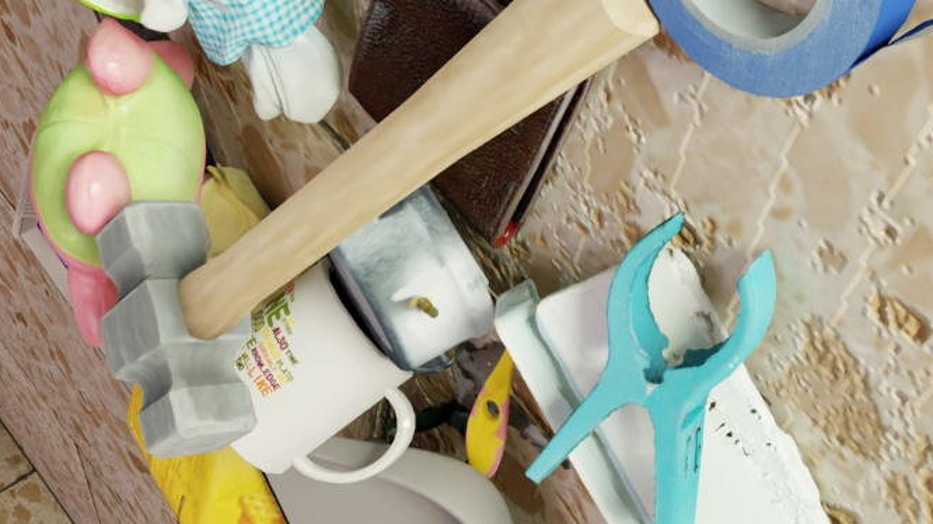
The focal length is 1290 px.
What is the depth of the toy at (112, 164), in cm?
74.5
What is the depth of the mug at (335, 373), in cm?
66.1
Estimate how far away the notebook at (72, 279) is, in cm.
99.0
